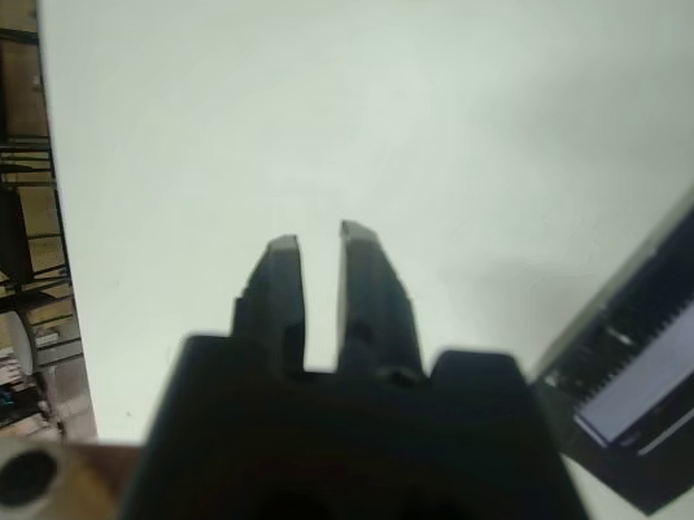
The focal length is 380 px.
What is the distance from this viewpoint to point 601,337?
0.481ft

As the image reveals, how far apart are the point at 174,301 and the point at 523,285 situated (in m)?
0.281

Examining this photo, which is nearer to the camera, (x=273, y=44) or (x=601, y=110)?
(x=601, y=110)

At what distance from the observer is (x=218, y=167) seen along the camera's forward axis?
10.22 inches

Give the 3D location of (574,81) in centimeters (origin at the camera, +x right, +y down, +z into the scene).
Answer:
(7.9, -6.2, 14.0)

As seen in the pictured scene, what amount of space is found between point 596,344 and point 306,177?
15.6 cm

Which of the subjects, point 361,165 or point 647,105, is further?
point 361,165

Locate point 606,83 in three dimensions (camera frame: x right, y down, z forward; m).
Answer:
(0.087, -0.059, 0.135)

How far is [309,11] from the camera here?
0.198m

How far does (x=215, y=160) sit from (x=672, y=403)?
266 mm

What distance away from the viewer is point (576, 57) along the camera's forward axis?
0.454ft

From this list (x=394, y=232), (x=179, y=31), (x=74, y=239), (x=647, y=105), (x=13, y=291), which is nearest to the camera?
(x=647, y=105)

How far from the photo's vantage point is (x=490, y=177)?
0.160m

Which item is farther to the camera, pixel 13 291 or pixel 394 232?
pixel 13 291

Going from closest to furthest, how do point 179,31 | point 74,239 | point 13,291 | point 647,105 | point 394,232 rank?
1. point 647,105
2. point 394,232
3. point 179,31
4. point 74,239
5. point 13,291

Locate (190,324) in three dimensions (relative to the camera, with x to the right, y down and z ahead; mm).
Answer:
(-135, 56, 319)

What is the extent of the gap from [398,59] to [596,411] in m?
0.167

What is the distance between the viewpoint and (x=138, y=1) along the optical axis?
0.282m

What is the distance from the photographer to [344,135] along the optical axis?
19.7cm

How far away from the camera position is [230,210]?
261 mm

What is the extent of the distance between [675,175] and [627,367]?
68mm

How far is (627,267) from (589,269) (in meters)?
0.011

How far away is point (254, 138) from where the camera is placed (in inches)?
9.21
